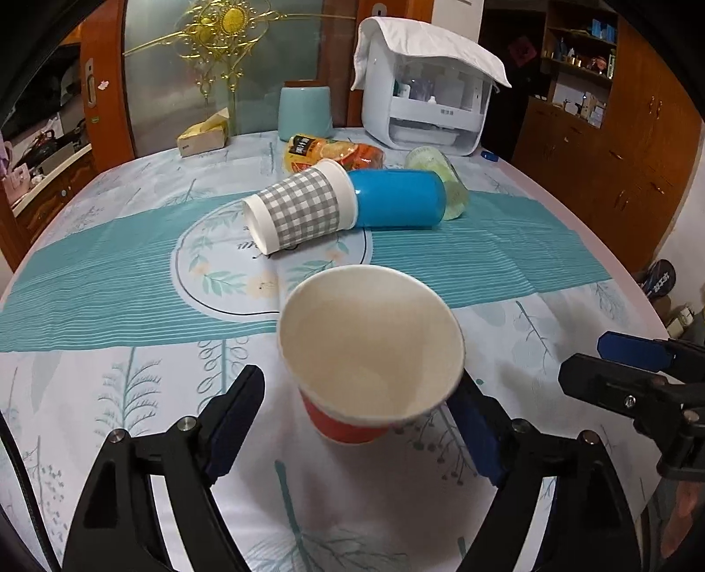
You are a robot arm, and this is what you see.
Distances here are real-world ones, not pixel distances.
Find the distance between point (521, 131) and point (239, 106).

207.9 centimetres

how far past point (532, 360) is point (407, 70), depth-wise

18.5 centimetres

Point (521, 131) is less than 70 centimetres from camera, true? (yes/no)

no

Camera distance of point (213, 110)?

50.0 centimetres

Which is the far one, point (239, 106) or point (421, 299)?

point (239, 106)

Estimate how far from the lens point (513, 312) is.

21.6 centimetres

